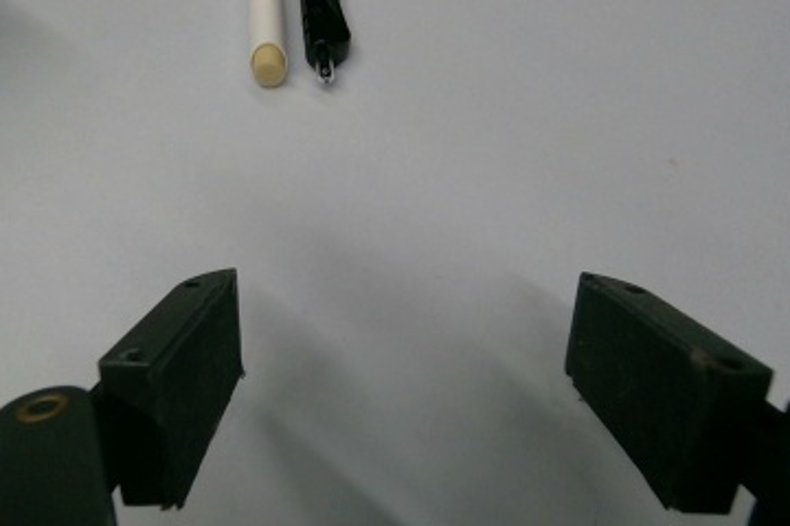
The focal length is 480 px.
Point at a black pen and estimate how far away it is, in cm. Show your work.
Pixel: (325, 38)
Edges: (303, 42), (349, 38)
Size in pixels = sqrt((349 - 303)^2 + (42 - 38)^2) = 46 px
Actual size: about 1.6 cm
Depth = focal length * actual size / size in pixels = 480 * 1.6 / 46 = 16.7 cm
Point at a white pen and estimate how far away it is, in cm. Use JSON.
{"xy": [266, 42], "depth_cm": 15.5}
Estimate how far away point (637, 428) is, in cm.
7.4
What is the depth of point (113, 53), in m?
0.170
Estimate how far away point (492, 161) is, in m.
0.147
